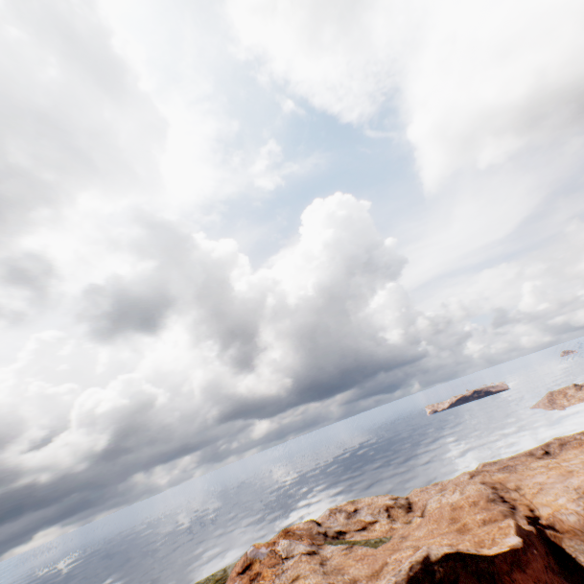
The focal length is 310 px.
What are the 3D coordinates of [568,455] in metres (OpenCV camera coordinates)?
(40.97, 24.31, 44.39)

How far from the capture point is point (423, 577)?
46.4 ft

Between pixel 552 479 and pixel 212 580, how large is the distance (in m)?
36.9

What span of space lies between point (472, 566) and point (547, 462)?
117 feet

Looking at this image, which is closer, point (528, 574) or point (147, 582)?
point (528, 574)

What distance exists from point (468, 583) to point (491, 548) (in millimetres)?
5345

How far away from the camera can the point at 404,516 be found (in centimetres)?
3554

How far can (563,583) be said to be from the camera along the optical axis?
721 inches

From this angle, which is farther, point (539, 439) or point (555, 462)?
point (539, 439)

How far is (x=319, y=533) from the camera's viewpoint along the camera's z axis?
1156 inches

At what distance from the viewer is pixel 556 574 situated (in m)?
19.1

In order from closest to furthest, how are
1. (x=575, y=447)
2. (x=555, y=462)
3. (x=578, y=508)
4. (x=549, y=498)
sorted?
(x=578, y=508)
(x=549, y=498)
(x=555, y=462)
(x=575, y=447)

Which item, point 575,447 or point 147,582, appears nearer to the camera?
point 575,447

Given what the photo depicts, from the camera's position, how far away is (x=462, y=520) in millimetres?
27405

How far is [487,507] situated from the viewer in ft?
93.8

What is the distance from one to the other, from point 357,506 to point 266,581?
75.3 ft

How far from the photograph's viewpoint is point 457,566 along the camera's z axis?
48.1ft

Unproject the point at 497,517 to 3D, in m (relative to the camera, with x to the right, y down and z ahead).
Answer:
(17.37, 19.04, 25.38)

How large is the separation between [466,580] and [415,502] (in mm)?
28455

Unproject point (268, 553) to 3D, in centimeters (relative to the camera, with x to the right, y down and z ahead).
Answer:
(-174, 1961, 2282)

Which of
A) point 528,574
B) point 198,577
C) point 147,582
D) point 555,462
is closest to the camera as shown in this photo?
point 528,574

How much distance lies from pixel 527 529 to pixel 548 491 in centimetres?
1331

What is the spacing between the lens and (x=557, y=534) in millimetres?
24052
